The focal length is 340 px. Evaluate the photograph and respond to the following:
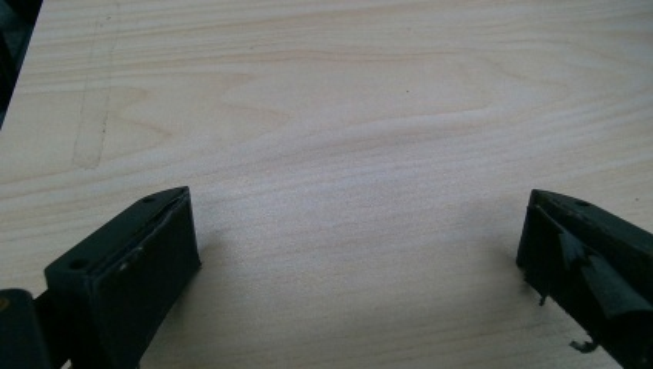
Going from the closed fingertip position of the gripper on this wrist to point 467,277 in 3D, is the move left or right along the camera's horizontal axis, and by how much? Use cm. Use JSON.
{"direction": "right", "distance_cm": 3.5}

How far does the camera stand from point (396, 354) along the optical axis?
0.095 m

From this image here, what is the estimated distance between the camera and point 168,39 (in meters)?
0.151

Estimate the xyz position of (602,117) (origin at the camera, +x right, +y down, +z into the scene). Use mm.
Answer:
(109, -27, 131)

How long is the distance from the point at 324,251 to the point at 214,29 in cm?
11.5

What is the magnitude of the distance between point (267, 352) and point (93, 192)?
0.251 ft

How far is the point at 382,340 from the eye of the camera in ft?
0.318

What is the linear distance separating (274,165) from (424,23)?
9.6 centimetres

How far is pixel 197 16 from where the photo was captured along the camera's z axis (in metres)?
0.157

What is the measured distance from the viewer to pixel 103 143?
0.415ft

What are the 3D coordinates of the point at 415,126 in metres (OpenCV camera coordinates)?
(0.033, -0.022, 0.126)

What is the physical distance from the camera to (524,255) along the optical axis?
9.3cm

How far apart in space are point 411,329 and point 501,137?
7.8 cm

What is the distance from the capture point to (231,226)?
4.43 inches

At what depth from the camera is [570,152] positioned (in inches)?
4.89

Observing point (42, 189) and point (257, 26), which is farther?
point (257, 26)

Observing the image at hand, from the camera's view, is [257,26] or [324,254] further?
[257,26]

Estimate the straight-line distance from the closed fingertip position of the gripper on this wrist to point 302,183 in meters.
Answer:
0.020

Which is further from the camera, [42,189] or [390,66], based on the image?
[390,66]

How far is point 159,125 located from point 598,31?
19.7cm

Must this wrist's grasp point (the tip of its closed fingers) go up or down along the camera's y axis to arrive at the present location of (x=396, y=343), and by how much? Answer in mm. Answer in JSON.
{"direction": "down", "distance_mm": 39}

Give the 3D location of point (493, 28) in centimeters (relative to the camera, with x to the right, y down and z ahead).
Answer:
(7.7, -7.2, 15.2)

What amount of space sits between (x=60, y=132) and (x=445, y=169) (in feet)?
0.483

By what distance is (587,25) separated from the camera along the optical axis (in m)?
0.154

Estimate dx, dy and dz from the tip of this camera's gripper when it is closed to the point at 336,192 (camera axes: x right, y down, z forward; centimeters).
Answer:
(-0.6, -0.5, 0.4)
